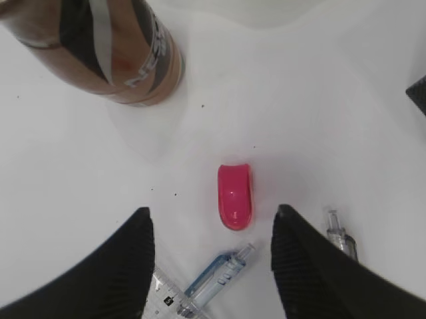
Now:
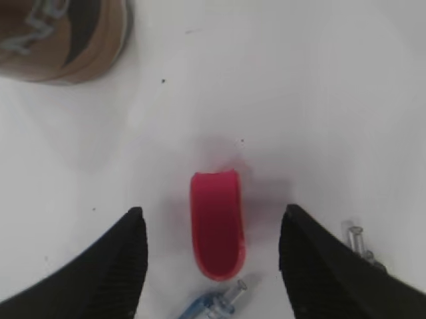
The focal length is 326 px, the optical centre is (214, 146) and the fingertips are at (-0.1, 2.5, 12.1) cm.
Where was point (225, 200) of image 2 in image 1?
[240, 185]
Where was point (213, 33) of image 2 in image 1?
[236, 74]
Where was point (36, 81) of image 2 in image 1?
[125, 103]
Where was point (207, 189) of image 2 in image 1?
[228, 176]
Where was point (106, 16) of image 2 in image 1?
[171, 68]
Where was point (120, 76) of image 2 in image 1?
[175, 101]
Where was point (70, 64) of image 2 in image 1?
[149, 94]
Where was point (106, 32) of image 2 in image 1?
[170, 76]
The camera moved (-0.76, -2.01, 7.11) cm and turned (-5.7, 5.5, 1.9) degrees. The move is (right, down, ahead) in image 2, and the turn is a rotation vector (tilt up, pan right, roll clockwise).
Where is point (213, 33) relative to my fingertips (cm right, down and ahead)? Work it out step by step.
Match in image 1: (236, 74)
Lens distortion: small
Without the rotation = (236, 74) rotated by (5.7, -5.5, -1.9) degrees = (202, 39)
Parallax in x = 202 − 213 = -11 px
Pixels from centre = 202 − 214 = -12 px
Depth = (focal length × move right − pixels from centre × move ahead) / parallax = (326 × (-0.76) − (-12) × 7.11) / (-11) = (-247.76 − (-85.32)) / (-11) = -162.44 / (-11) = 14.8 cm
Right of the camera = (x − centre x) × depth / focal length = (213 − 214) × 14.8 / 326 = 0.0 cm
Down from the camera = (y − centre y) × depth / focal length = (33 − 146) × 14.8 / 326 = -5.1 cm
From the fingertips = (right, down, depth) − fingertips = (0.0, -5.1, 14.8) − (-0.1, 2.5, 12.1) = (0.1, -7.6, 2.7) cm
Between the fingers? no
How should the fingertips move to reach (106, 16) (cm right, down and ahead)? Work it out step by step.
Match in image 1: (171, 68)
Lens distortion: small
Without the rotation = (171, 68) rotated by (5.7, -5.5, -1.9) degrees = (134, 33)
Parallax in x = 134 − 106 = 28 px
Pixels from centre = 134 − 214 = -80 px
Depth = (focal length × move right − pixels from centre × move ahead) / parallax = (326 × (-0.76) − (-80) × 7.11) / 28 = (-247.76 − (-568.8)) / 28 = 321.04 / 28 = 11.5 cm
Right of the camera = (x − centre x) × depth / focal length = (106 − 214) × 11.5 / 326 = -3.8 cm
Down from the camera = (y − centre y) × depth / focal length = (16 − 146) × 11.5 / 326 = -4.6 cm
From the fingertips = (right, down, depth) − fingertips = (-3.8, -4.6, 11.5) − (-0.1, 2.5, 12.1) = (-3.7, -7.1, -0.6) cm
Between the fingers? no
